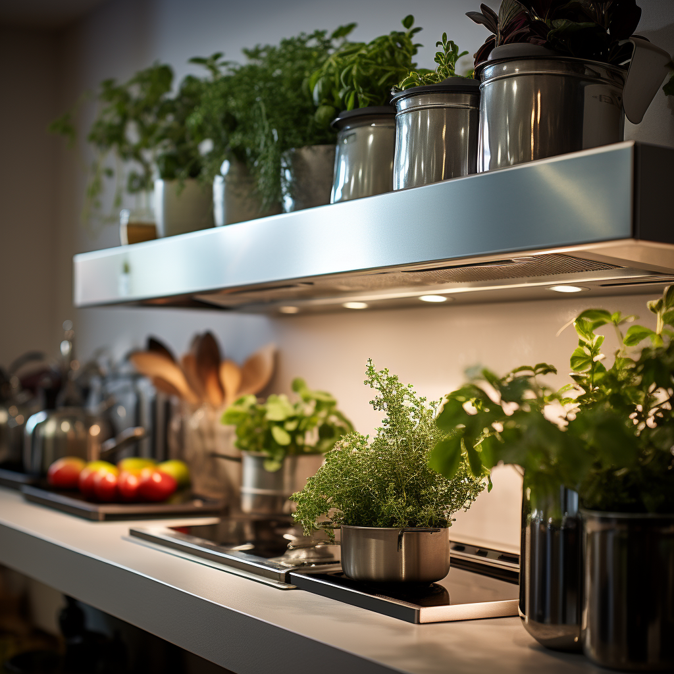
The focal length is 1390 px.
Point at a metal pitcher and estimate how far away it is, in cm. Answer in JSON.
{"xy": [551, 569], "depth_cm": 153.3}
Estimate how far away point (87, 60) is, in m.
3.729
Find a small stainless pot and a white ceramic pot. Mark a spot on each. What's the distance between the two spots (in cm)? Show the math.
Small stainless pot: pixel (436, 133), depth: about 174.2 cm
White ceramic pot: pixel (181, 206), depth: about 237.3 cm
Gap in the image plane: about 39.0 cm
Depth gap = 237.3 - 174.2 = 63.1 cm
Distance = sqrt(gap in the image plane^2 + depth gap^2) = sqrt(39.0^2 + 63.1^2) = 74.2 cm
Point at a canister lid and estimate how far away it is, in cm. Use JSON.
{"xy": [441, 88], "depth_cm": 174.4}
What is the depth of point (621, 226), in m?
1.429
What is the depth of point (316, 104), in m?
2.076
